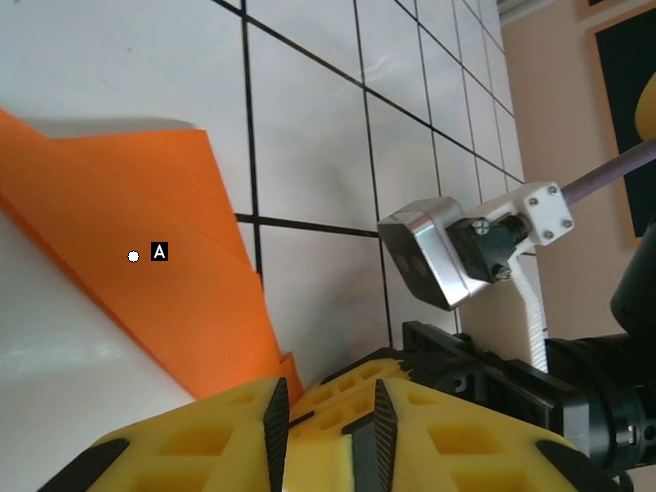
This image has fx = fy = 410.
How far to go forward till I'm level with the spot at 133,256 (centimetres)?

Roughly 4.9 cm

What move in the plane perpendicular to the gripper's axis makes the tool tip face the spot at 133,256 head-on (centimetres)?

6.5 cm left and 1.1 cm up

